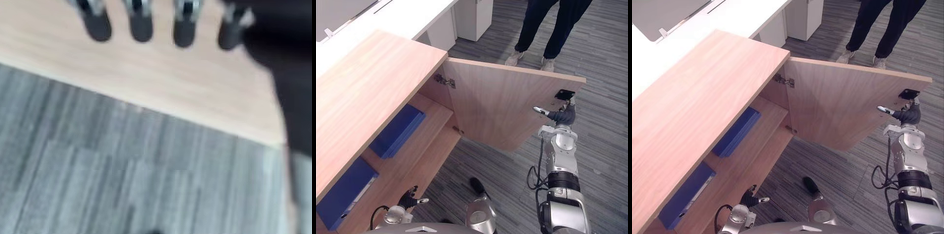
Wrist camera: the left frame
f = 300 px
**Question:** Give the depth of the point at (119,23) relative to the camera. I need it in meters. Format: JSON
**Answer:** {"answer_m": 0.588}

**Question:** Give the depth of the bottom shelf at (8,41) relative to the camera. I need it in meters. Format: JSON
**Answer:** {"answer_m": 0.526}

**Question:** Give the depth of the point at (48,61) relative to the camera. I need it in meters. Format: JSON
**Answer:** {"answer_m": 0.544}

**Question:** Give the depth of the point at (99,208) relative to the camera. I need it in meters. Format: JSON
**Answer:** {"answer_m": 0.601}

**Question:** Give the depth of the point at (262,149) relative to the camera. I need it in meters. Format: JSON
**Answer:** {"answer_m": 0.736}

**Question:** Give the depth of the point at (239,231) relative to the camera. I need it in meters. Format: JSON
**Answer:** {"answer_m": 0.688}

